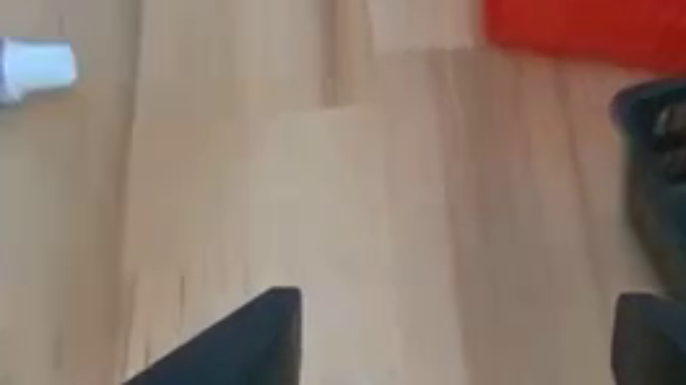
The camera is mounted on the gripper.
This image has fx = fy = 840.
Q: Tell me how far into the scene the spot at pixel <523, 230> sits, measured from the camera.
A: Somewhere near 29.6 cm.
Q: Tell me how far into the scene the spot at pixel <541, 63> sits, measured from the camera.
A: Somewhere near 33.2 cm.
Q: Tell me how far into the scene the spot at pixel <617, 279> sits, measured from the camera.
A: Somewhere near 28.6 cm.
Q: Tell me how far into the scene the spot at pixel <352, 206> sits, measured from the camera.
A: Somewhere near 30.2 cm.
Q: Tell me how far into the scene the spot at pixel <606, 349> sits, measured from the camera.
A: Somewhere near 27.4 cm.
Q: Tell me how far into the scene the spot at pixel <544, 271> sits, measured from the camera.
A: Somewhere near 28.8 cm.
